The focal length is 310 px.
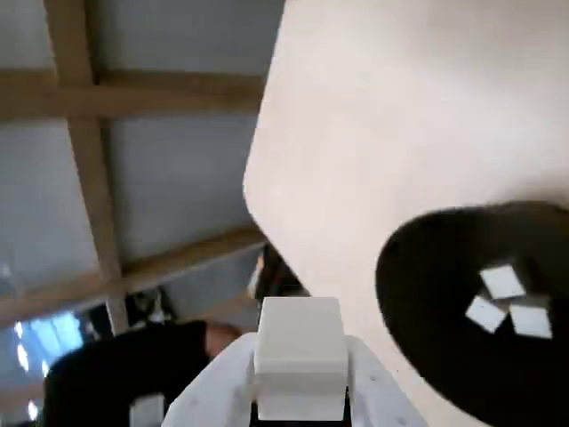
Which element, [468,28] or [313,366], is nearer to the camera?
[313,366]

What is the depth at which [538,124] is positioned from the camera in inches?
7.61

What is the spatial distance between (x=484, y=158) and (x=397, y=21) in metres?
0.127

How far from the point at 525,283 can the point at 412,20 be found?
0.207 meters

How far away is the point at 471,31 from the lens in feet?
0.684

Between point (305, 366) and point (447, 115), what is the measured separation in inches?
9.08

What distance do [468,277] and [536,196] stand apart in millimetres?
71

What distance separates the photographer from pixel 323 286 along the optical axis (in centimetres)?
38.3

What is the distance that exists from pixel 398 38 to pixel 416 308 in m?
0.214

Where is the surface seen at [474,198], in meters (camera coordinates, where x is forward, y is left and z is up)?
(0.233, -0.161, 0.026)

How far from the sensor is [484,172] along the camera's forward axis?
22.4 cm

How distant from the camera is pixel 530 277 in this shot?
0.204 m

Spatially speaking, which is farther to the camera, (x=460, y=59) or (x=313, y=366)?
(x=460, y=59)

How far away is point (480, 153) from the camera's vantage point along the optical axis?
22.3cm

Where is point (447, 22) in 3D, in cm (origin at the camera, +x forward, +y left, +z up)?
(21.8, -13.4, 15.0)

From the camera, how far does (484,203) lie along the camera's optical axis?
8.99 inches

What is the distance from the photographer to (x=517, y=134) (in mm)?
203

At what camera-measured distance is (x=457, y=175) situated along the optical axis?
23.9 cm

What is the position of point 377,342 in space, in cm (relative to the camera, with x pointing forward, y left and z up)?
(33.6, -12.8, -11.8)

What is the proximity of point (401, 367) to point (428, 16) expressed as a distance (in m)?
0.314
